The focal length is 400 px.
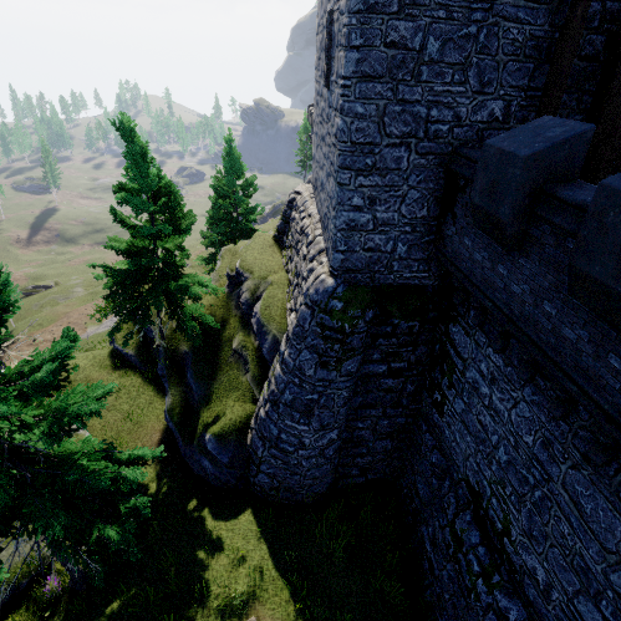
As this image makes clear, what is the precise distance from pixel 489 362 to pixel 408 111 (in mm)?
6423

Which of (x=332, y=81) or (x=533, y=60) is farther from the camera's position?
(x=332, y=81)

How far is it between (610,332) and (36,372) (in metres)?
9.71

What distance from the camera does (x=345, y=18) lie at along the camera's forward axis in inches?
336

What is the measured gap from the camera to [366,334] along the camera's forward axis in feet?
38.9

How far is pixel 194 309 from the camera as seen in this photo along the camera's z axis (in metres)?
16.4

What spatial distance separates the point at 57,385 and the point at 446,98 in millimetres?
11186

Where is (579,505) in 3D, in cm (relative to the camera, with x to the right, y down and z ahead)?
(489, 353, 719)

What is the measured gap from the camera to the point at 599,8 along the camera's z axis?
827 centimetres

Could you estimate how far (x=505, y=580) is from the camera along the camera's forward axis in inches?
376

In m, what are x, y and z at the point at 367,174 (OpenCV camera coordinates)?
(1.50, -3.51, 10.03)

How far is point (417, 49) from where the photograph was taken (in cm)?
856

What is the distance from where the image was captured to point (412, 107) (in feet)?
30.2

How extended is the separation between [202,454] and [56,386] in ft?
22.0

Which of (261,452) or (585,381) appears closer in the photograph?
(585,381)

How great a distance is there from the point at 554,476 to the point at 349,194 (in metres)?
7.76

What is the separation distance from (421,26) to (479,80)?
1.86 m

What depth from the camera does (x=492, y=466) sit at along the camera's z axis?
9898 millimetres

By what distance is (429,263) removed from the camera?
37.8ft

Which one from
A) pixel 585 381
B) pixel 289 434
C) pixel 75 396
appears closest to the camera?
pixel 585 381

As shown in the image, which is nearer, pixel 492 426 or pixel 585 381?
pixel 585 381

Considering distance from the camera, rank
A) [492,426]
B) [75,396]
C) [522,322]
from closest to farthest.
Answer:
[522,322], [75,396], [492,426]

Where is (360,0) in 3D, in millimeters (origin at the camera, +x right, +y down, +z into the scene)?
(1072, -6599, 8084)
